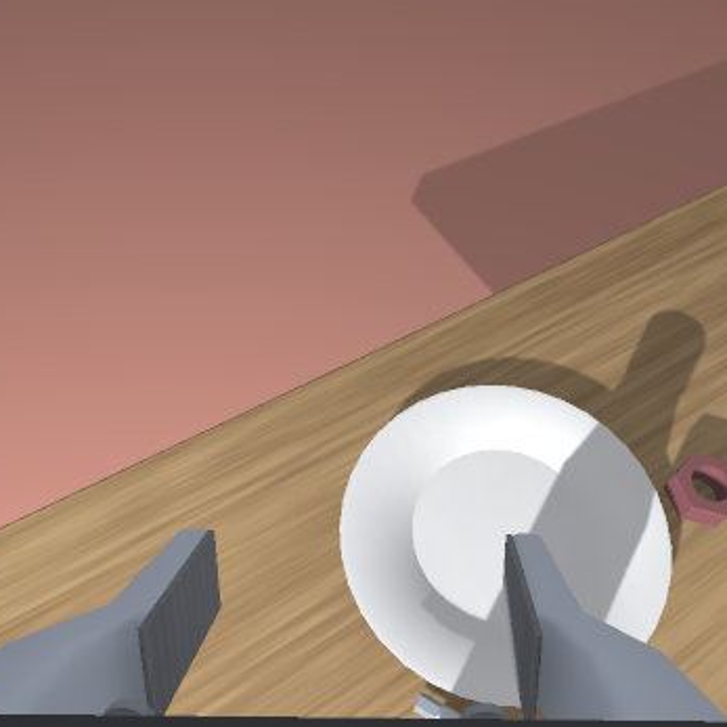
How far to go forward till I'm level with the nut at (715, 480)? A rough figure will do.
roughly 20 cm
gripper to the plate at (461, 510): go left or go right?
right
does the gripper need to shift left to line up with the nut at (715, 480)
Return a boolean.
false
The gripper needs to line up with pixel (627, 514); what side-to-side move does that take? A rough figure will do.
right: 12 cm
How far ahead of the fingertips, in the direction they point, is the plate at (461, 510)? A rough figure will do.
roughly 18 cm
